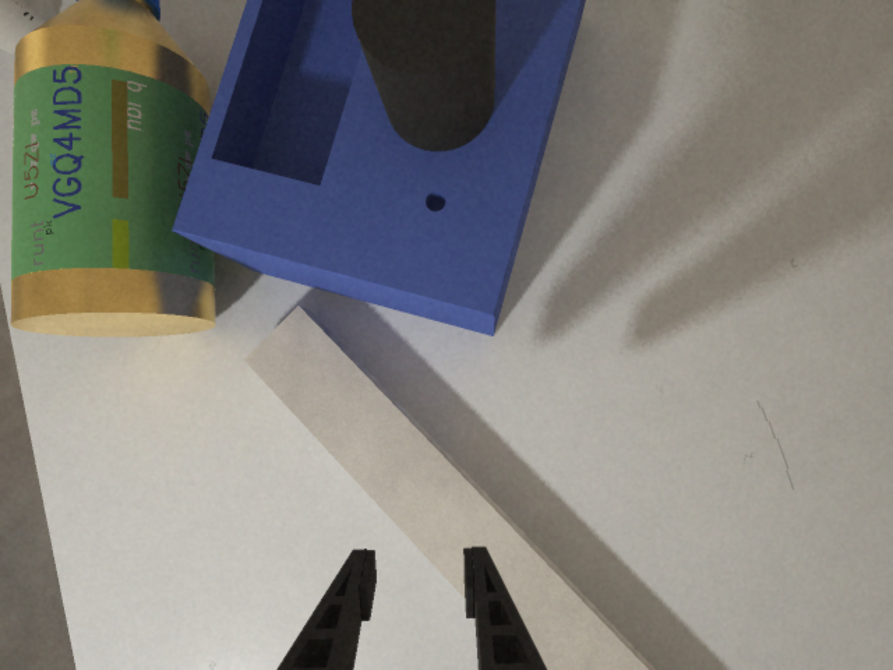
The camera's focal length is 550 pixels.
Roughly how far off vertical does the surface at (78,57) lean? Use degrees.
75
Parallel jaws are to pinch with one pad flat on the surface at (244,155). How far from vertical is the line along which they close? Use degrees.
90
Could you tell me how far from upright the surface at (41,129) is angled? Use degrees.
81
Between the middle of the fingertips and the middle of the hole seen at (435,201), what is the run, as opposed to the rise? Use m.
0.11
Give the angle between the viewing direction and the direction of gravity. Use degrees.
7
